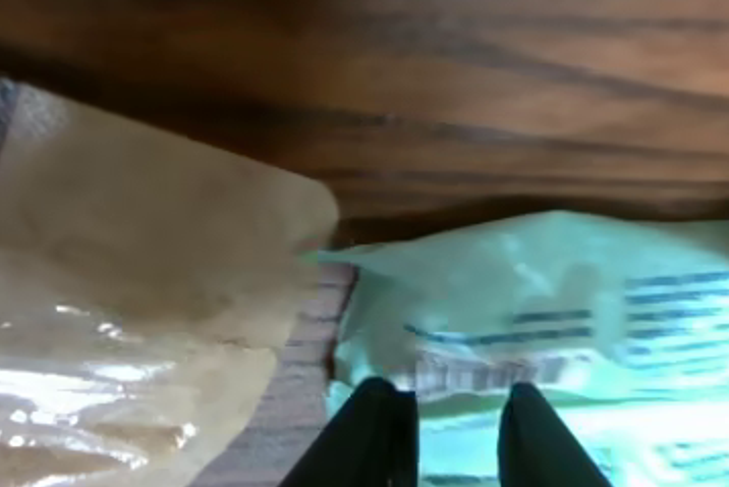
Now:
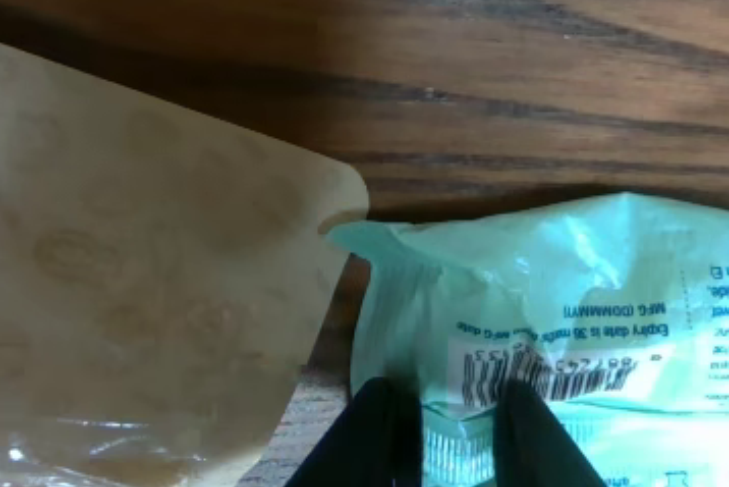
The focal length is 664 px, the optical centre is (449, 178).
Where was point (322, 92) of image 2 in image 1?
[293, 118]
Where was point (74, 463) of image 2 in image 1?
[87, 426]
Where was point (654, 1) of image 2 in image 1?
[582, 41]
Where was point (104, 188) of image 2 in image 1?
[112, 202]
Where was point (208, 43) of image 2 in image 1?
[198, 80]
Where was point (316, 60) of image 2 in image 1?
[290, 93]
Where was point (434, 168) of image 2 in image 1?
[392, 182]
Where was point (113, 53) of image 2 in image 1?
[119, 89]
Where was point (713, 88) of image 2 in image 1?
[637, 114]
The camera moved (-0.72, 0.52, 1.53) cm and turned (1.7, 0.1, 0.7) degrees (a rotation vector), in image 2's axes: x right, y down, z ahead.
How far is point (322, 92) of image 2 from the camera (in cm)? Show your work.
Match in image 1: (293, 118)
Lens distortion: small
With the camera's turn undone = (293, 118) rotated by (-1.7, -0.1, -0.7) degrees = (292, 140)
Shift in y = 140 - 92 = 48 px
Pixels from centre = 140 - 178 = -38 px
Depth = (focal length * move down - pixels from centre * move ahead) / shift = (664 * 0.52 - (-38) * 1.53) / 48 = (345.28 - (-58.14)) / 48 = 403.42 / 48 = 8.4 cm
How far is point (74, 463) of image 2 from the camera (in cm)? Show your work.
Match in image 1: (87, 426)
Lens distortion: small
With the camera's turn undone = (87, 426) rotated by (-1.7, -0.1, -0.7) degrees = (84, 453)
Shift in x = 84 - 74 = 10 px
Pixels from centre = 84 - 449 = -365 px
Depth = (focal length * move right - pixels from centre * move ahead) / shift = (664 * (-0.72) - (-365) * 1.53) / 10 = (-478.08 - (-558.45)) / 10 = 80.37 / 10 = 8.0 cm
